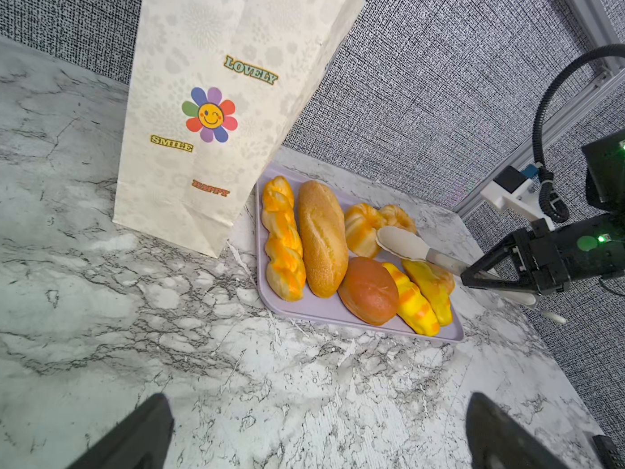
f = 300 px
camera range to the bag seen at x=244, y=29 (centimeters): 20.1
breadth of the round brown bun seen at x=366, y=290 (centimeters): 8.2
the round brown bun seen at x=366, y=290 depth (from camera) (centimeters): 39.7
